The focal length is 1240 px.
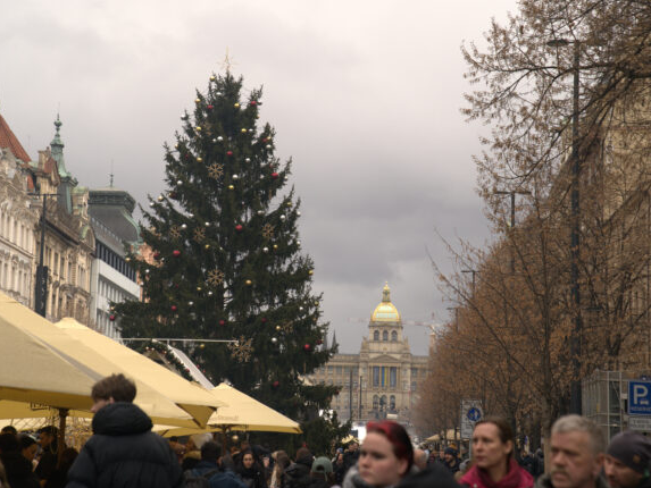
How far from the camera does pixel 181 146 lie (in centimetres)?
4164

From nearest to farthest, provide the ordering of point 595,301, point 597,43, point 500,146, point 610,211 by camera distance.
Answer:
point 597,43 < point 500,146 < point 595,301 < point 610,211

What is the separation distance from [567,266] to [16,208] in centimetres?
5412

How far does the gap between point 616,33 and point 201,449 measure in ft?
25.5

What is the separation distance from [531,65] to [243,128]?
2455cm

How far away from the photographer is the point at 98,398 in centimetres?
777

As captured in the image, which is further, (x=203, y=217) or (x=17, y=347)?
(x=203, y=217)

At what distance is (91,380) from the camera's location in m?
8.95

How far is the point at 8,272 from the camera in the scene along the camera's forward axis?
2997 inches

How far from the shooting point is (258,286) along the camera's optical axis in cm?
4053

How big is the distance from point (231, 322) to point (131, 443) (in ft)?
108

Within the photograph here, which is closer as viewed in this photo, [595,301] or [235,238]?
[595,301]

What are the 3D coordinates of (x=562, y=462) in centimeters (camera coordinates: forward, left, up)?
(543, -104, -96)

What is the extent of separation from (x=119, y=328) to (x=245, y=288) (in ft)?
15.1

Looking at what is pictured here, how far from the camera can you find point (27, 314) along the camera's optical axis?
12.7 meters

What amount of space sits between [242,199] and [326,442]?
876cm

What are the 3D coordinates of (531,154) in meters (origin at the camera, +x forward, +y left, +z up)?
(19.35, -3.20, 1.39)

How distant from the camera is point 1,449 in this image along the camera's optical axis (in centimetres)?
927

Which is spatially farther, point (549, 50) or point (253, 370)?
point (253, 370)

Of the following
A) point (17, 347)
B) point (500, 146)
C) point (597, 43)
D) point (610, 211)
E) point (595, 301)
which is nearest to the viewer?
point (17, 347)

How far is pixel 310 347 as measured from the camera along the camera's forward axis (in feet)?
130

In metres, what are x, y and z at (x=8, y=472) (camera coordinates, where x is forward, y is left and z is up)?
(9.31, 2.40, -1.73)

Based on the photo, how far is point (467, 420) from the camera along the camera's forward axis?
4075 centimetres
